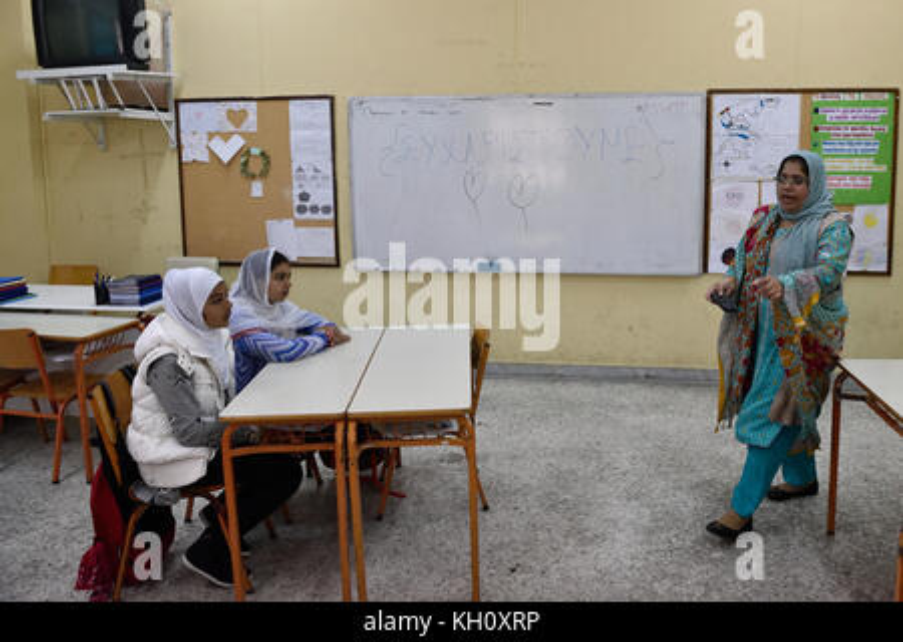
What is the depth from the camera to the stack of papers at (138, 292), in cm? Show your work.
Opposite edges: (107, 291), (162, 289)
Actual size parallel to the image plane: about 28.1 cm
Size in the image = sqrt((162 - 107)^2 + (291 - 289)^2) = 55 px
Focal length: about 760 px
Depth = focal length * actual size / size in the image = 760 * 28.1 / 55 = 388.3 cm
